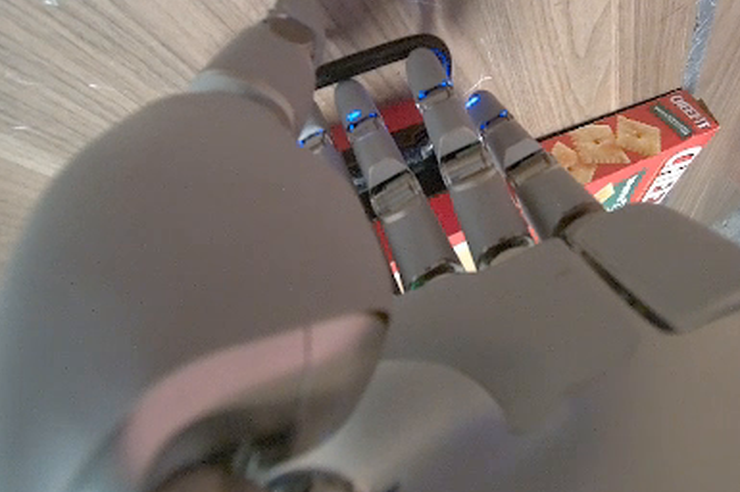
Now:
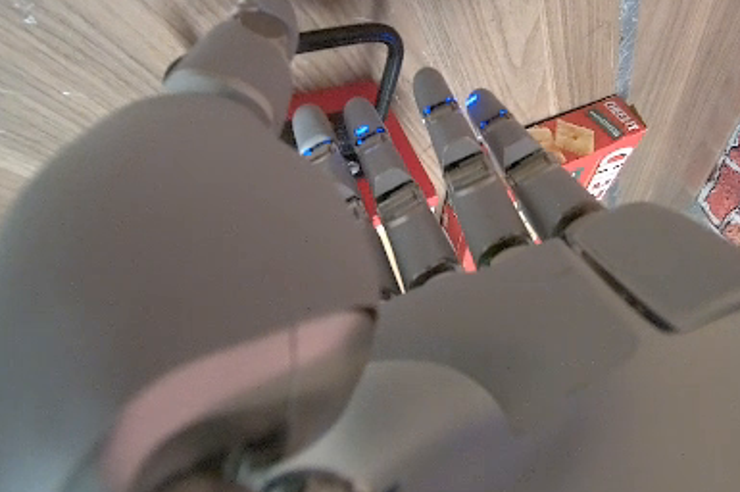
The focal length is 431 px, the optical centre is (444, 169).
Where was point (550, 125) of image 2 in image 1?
[610, 122]
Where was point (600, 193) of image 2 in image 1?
[661, 195]
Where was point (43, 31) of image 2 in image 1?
[65, 14]
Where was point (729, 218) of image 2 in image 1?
out of view
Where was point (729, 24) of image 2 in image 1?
out of view
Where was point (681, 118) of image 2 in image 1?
out of view
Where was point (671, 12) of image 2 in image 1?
out of view
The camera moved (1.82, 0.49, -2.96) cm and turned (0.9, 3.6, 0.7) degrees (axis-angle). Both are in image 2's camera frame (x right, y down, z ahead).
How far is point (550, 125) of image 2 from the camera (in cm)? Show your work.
Match in image 1: (610, 122)
Lens distortion: small
Without the rotation = (610, 122) rotated by (-0.9, -3.6, -0.7) degrees = (579, 128)
Shift in x = 579 − 550 = 29 px
Pixels from centre = 579 − 444 = 135 px
Depth = (focal length × move right − pixels from centre × move ahead) ÷ shift = (431 × 1.82 − 135 × (-2.96)) ÷ 29 = (784.42 − (-399.6)) ÷ 29 = 1184.02 ÷ 29 = 40.8 cm
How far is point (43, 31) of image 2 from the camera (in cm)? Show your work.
Match in image 1: (65, 14)
Lens distortion: small, but non-square pixels can throw off triangulation
Depth by eye ≈ 17.1 cm
